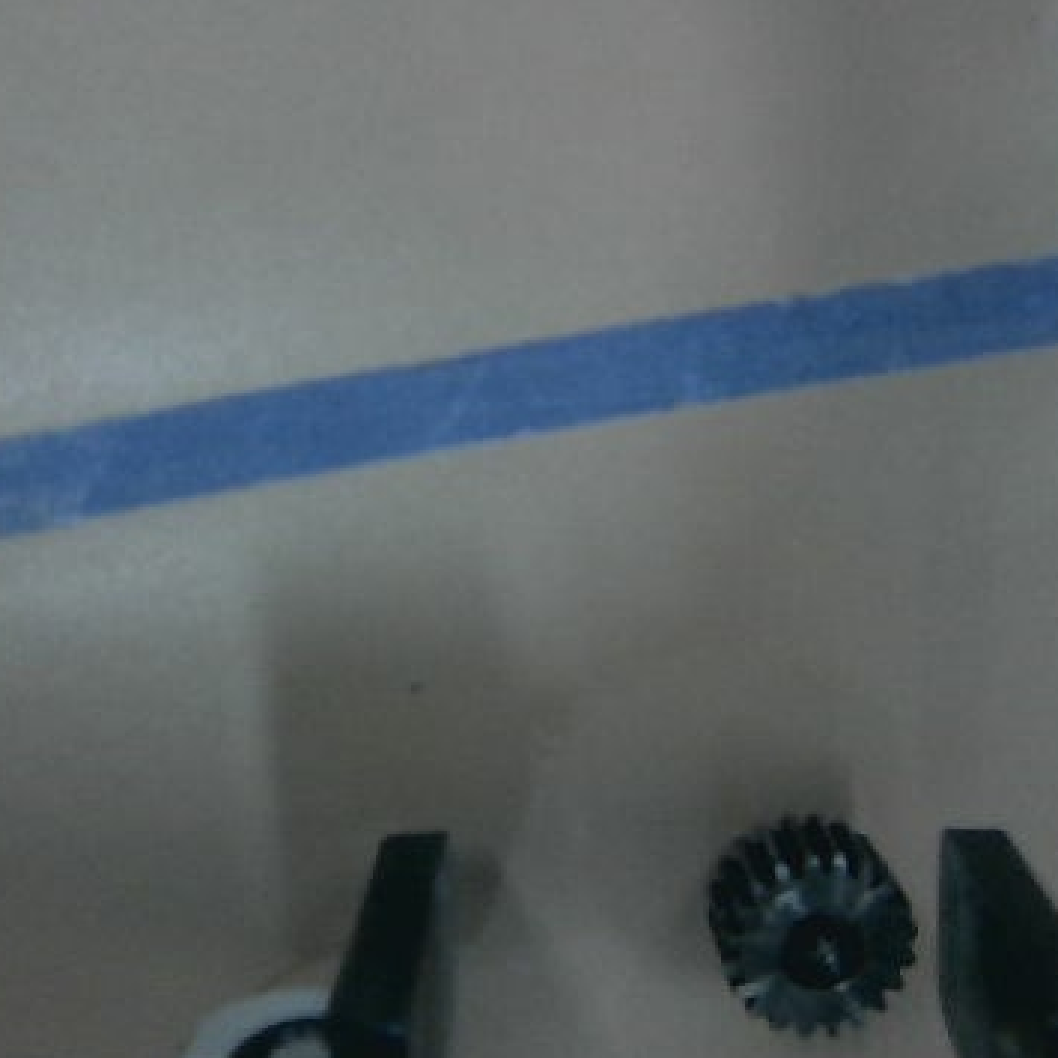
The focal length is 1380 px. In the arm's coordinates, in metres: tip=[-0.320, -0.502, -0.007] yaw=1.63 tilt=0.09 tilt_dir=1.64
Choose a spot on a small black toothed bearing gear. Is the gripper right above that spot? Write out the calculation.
Small black toothed bearing gear: pixel (815, 928)
Spot straight below the gripper: (693, 903)
Gap right in the picture: about 0.012 m
Gap up in the picture: about 0.001 m
Picture right, in the arm's axes = (cos(yaw), sin(yaw)) = (cos(1.63), sin(1.63)) = (-0.059, 0.998)
Picture up, in the arm's axes = (-sin(yaw), cos(yaw)) = (-0.998, -0.059)
Move = gap right * picture right + gap up * picture up = 0.012 * (-0.059, 0.998) + 0.001 * (-0.998, -0.059) = (-0.002, 0.012) m
New position = tip + move = (-0.320, -0.502) + (-0.002, 0.012) = (-0.322, -0.490) m
Distance to move = sqrt((-0.002)^2 + 0.012^2) = 0.012 m
Lined up (within 0.02 m)? 0.012 < 0.02, so yes
